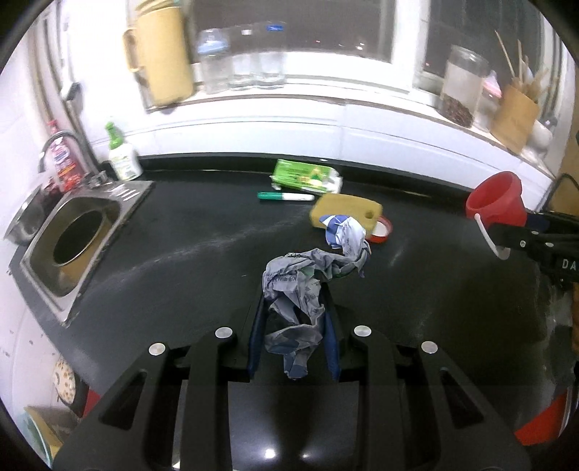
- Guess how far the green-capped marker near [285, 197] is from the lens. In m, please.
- Looks like 0.399 meters.
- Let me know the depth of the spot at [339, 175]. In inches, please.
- The spot at [339, 175] sits about 17.3 inches away.
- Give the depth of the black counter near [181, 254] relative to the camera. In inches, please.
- Roughly 13.1 inches from the viewpoint.
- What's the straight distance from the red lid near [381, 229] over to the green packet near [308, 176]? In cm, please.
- It's about 16.5 centimeters.
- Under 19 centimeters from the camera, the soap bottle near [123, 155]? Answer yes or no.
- No.
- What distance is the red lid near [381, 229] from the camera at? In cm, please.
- Maybe 34.4 centimeters.
